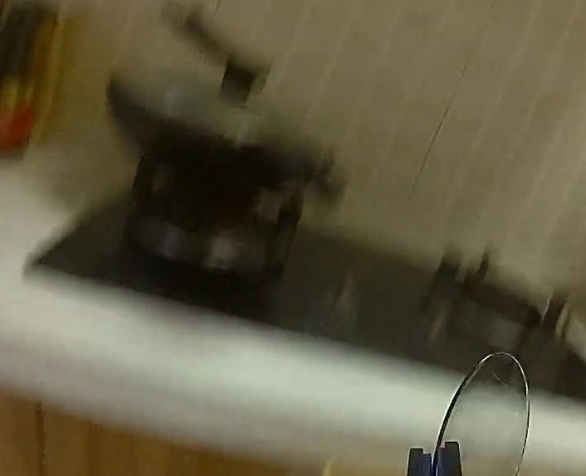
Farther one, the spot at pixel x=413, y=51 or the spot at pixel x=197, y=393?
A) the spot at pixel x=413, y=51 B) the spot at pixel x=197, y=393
A) the spot at pixel x=413, y=51
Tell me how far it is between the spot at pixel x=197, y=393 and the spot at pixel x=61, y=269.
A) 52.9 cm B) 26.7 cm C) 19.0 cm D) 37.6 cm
C) 19.0 cm
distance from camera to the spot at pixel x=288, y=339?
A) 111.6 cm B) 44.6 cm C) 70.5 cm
B) 44.6 cm
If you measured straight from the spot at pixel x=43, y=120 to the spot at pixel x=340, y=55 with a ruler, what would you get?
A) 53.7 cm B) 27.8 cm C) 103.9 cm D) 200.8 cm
A) 53.7 cm
